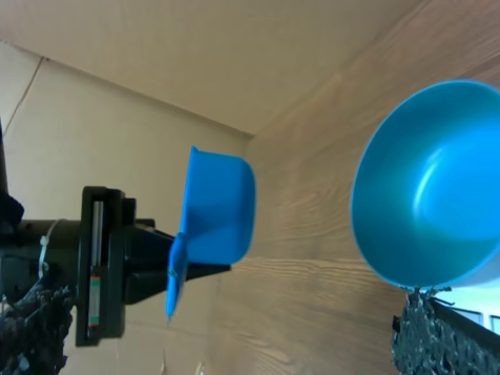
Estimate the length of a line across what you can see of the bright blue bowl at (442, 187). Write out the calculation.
Actual span ≈ 16.0 cm
Opposite edges: (394, 282), (492, 86)
Apparent span = √((492 − 394)² + (282 − 86)²) = 219 px
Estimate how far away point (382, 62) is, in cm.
53.5
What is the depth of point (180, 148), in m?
0.992
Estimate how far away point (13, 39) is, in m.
0.783
